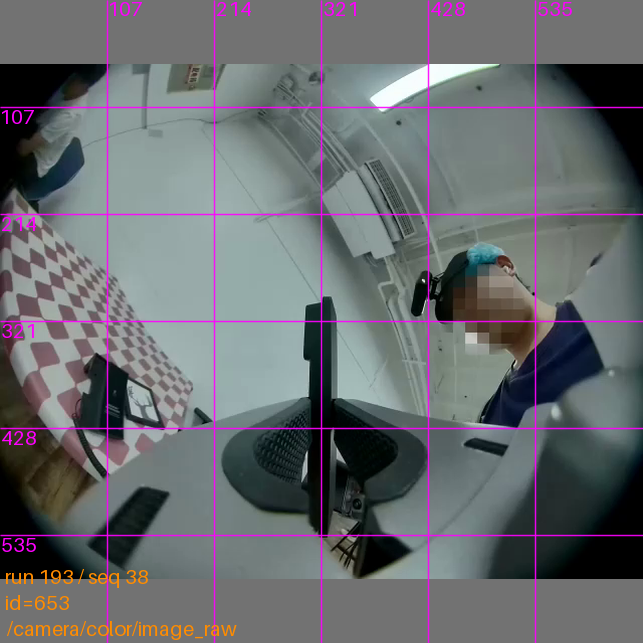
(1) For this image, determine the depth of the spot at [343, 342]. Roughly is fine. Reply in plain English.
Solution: Close to 1.8 meters.
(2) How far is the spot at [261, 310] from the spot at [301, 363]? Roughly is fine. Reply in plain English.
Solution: approx 0.6 meters
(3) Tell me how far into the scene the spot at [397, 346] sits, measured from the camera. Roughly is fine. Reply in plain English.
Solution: Roughly 2.6 meters from the viewpoint.
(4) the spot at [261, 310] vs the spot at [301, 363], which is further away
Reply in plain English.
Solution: The spot at [301, 363], I'd say.
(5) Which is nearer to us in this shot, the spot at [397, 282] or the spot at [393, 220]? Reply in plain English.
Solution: The spot at [393, 220] is the nearer one.
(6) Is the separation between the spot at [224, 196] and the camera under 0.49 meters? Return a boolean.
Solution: false
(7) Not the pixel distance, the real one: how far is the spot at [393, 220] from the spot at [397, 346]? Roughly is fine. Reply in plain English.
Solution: About 2.1 meters, straight-line.
